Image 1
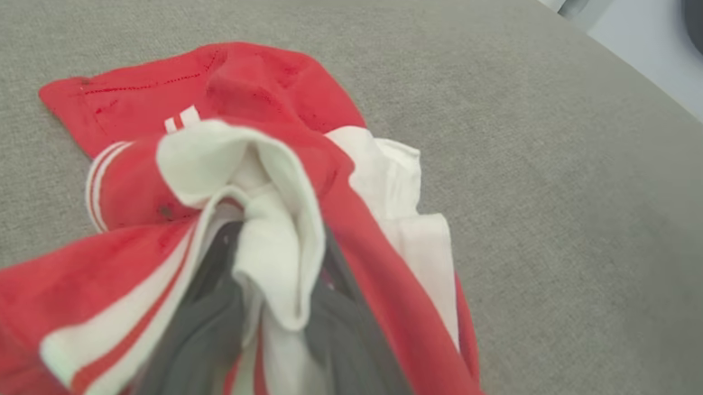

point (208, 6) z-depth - 12.5 inches
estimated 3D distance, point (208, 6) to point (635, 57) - 36.6 inches
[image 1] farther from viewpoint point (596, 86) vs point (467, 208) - point (596, 86)
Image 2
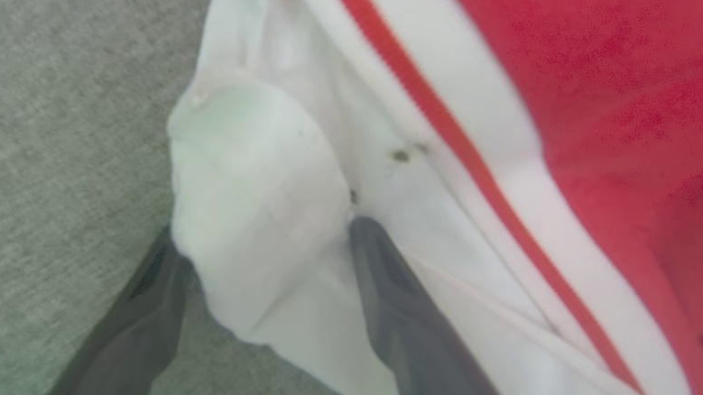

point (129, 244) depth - 3.3 inches
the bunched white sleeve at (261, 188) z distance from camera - 3.3 inches
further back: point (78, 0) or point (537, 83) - point (537, 83)
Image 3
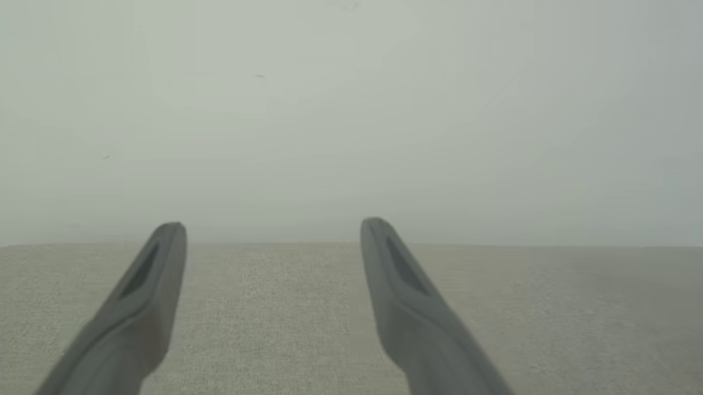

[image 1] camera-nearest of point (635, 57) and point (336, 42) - point (336, 42)
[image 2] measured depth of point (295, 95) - 3.5 inches
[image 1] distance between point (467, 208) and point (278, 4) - 8.7 inches
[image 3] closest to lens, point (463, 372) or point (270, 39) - point (463, 372)
